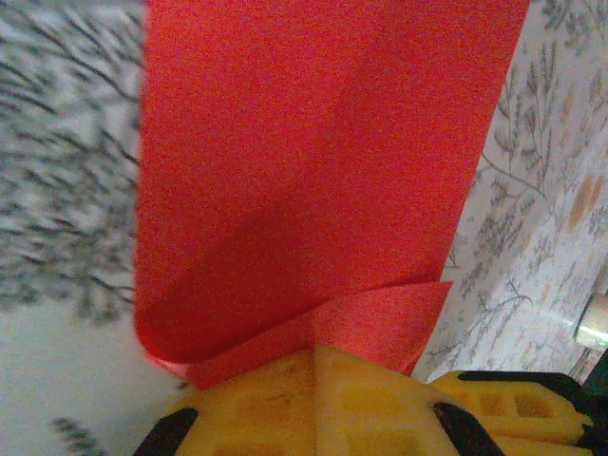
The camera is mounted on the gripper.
Query: How much larger is the depth of the spot at pixel x=370, y=134 than that of the spot at pixel x=57, y=163? (in inches) Use a full sentence.
Result: Relative to the camera, the spot at pixel x=370, y=134 is deeper than the spot at pixel x=57, y=163 by 1.1 in.
Query: how far is the spot at pixel x=370, y=134 from the spot at pixel x=260, y=337 in real life
(in inches) Use a full sentence.
Result: The straight-line distance between the spot at pixel x=260, y=337 and the spot at pixel x=370, y=134 is 1.9 in.
Query: does the camera sit more than 3 in from the spot at pixel x=385, y=324
(Y/N)
Result: Y
Query: How far off is the spot at pixel x=260, y=337 from whoever took this picture? (in inches) Use a full sentence.
Result: The camera is separated from the spot at pixel x=260, y=337 by 3.0 in.
